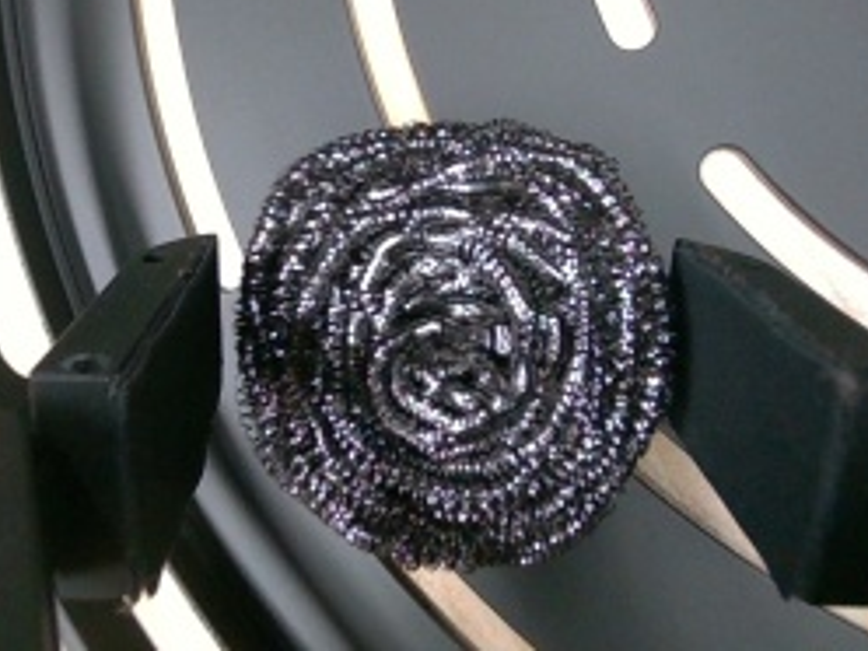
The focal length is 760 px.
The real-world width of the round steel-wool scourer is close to 5 cm.
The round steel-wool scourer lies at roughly 8 cm from the camera.
